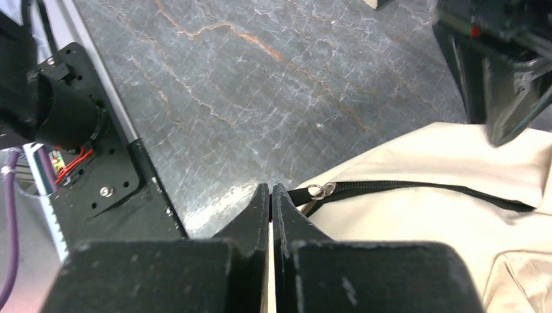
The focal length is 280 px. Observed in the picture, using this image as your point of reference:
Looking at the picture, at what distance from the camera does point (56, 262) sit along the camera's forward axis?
0.935 ft

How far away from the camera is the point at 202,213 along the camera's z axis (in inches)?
10.55

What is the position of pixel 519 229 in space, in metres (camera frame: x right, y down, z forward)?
(0.168, 0.050, 0.191)

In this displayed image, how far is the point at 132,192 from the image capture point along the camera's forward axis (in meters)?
0.278

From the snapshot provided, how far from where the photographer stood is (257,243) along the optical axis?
7.3cm

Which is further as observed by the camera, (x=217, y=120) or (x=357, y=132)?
(x=217, y=120)

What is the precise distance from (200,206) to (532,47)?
0.825 feet

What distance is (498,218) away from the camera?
0.194m

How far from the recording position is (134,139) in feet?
0.974

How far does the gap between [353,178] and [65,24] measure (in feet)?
1.273

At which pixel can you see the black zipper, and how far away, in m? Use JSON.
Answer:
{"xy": [403, 186], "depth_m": 0.206}

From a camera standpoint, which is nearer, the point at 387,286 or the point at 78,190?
the point at 387,286

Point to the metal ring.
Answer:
[321,191]

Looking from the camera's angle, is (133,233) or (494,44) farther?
(133,233)

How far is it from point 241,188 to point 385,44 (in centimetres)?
19.2

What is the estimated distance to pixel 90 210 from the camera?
0.926ft

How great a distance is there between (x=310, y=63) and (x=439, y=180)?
6.10 inches

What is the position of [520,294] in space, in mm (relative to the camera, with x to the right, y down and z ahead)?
(164, 91, 187)

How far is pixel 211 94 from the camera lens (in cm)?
28.9
